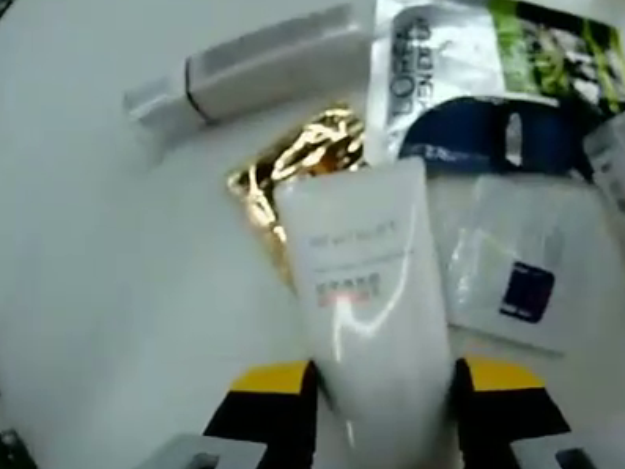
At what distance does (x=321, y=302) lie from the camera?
116 mm

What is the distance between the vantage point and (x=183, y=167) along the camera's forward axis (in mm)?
156

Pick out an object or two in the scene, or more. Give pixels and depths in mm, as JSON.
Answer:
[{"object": "large white tube", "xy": [359, 288], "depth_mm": 113}, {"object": "round white table", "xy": [107, 273], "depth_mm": 157}, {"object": "dark blue sachet", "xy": [469, 134], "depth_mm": 126}, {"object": "slim grey-white tube", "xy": [252, 76], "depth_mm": 134}, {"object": "blue square", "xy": [517, 280], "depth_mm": 115}, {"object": "gold foil sachet", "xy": [293, 158], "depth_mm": 143}]

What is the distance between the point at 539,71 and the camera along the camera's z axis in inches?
4.83

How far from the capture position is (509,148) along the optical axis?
0.122 metres

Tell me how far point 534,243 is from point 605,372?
0.076 m

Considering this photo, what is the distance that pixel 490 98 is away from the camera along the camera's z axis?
0.126 metres

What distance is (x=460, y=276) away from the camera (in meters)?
0.122

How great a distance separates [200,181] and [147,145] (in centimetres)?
4.7

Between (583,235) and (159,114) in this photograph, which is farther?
(159,114)

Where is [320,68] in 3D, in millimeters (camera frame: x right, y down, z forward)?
(1, -74, 137)

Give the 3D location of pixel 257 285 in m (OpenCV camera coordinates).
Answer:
(-0.024, 0.021, 0.139)

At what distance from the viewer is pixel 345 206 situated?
12.3 cm

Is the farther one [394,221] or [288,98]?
[288,98]

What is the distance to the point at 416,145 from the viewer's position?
0.429 ft

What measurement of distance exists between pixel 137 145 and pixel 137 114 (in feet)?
0.090

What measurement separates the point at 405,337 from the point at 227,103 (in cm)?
12.5
